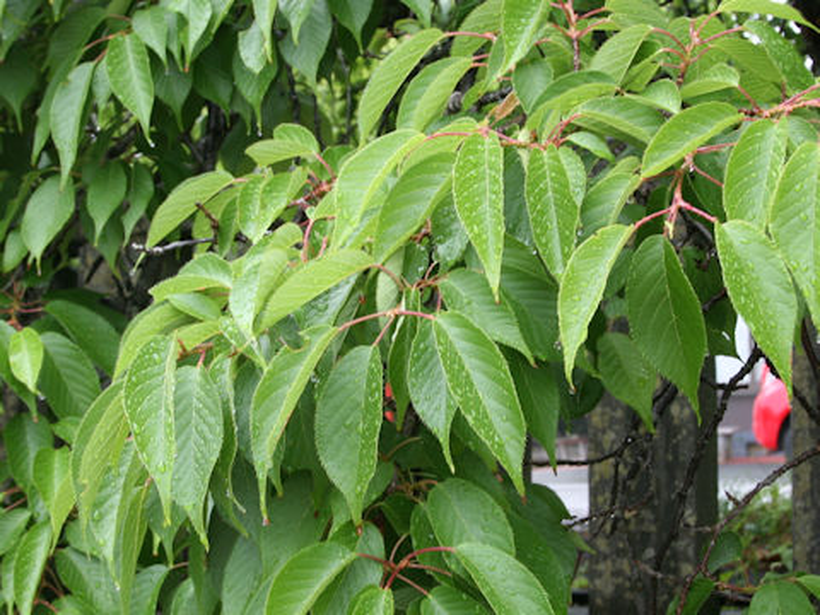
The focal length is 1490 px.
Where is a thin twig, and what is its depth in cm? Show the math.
Position in the image: (171, 246)
Edge pixels: (132, 248), (216, 240)
Apparent size = sqrt((216 - 132)^2 + (248 - 240)^2) = 84 px
Real size: about 5.3 cm
Depth = focal length * real size / apparent size = 1490 * 5.3 / 84 = 94.0 cm
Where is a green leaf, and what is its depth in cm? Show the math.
Position in the image: (282, 398)
Edge pixels: (262, 513), (316, 327)
Apparent size = sqrt((316 - 262)^2 + (513 - 327)^2) = 194 px
Real size: about 9.1 cm
Depth = focal length * real size / apparent size = 1490 * 9.1 / 194 = 69.9 cm
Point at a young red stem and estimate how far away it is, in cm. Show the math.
Position in the image: (381, 315)
Edge pixels: (339, 327), (434, 316)
Apparent size = sqrt((434 - 339)^2 + (327 - 316)^2) = 96 px
Real size: about 4.6 cm
Depth = focal length * real size / apparent size = 1490 * 4.6 / 96 = 71.4 cm
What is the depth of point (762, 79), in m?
0.813
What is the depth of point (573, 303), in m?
0.660
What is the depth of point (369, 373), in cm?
71.1
